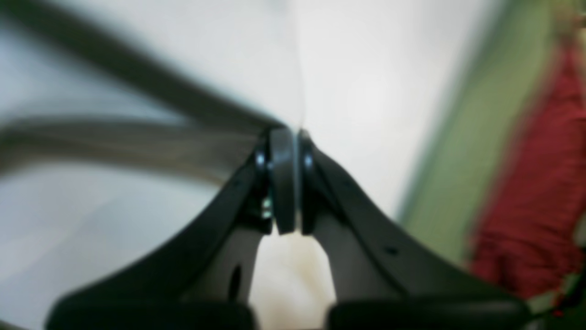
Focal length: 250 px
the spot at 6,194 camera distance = 136 mm
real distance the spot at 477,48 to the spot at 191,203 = 358 mm
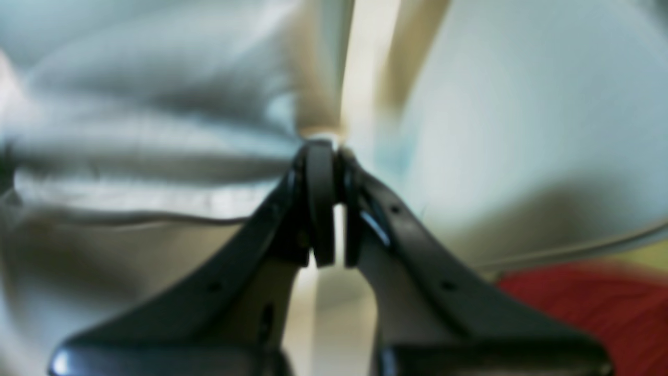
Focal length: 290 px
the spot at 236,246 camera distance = 71 mm
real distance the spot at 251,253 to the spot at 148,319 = 24 mm
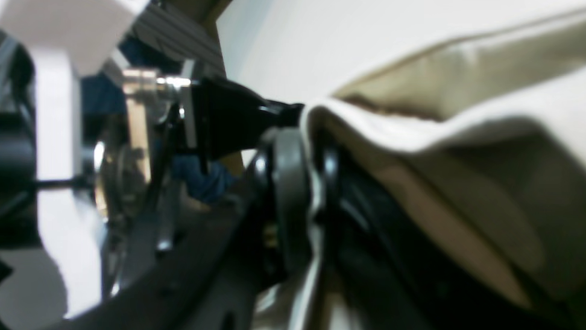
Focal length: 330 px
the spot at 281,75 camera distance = 335 mm
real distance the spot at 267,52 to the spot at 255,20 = 66 mm
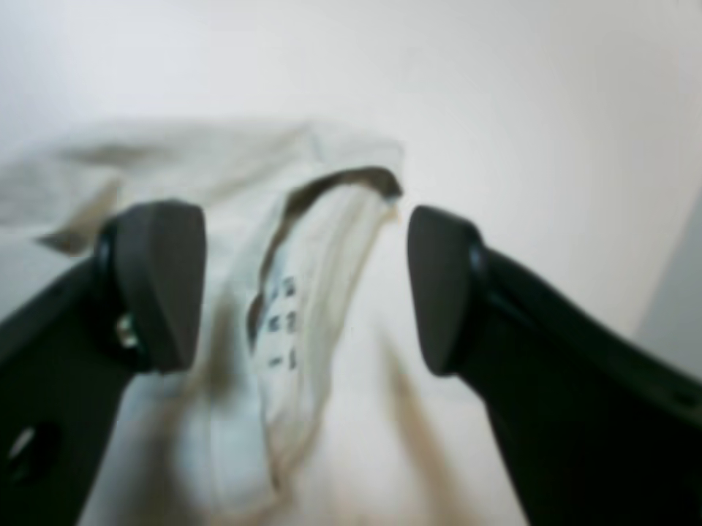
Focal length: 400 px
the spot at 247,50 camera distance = 185 mm
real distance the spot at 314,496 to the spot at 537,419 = 168 mm
